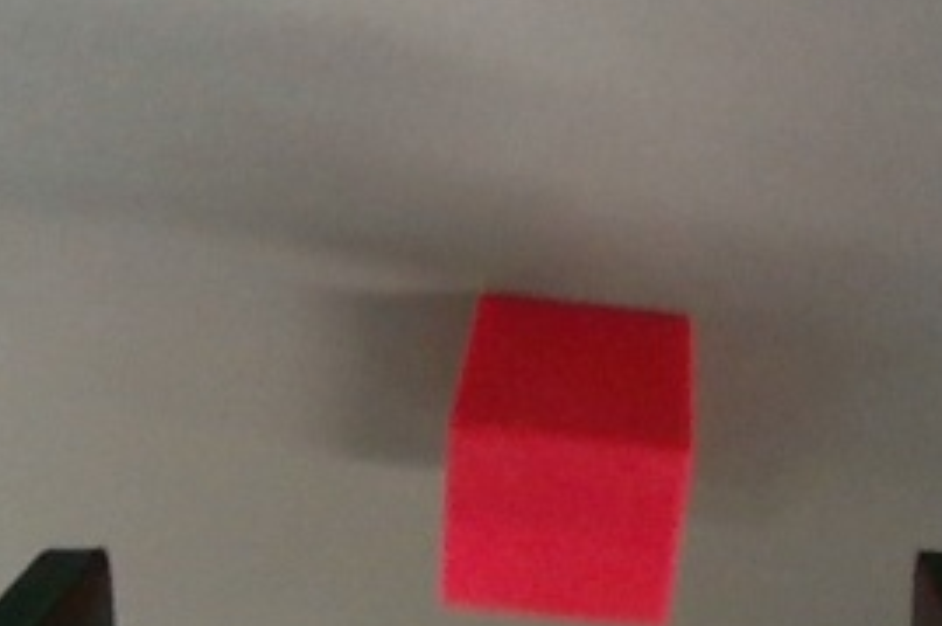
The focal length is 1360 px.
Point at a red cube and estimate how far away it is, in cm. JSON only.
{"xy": [572, 456], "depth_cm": 18.1}
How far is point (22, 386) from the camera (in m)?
0.229
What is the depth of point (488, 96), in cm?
20.2
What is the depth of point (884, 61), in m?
0.195
